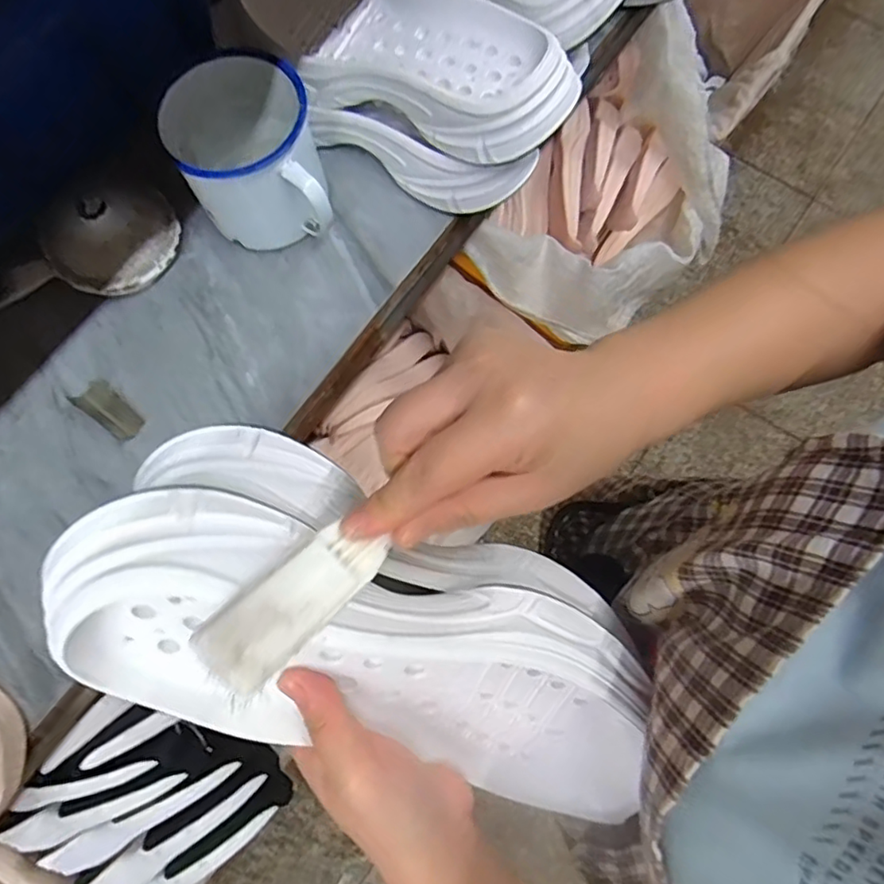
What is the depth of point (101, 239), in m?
0.442
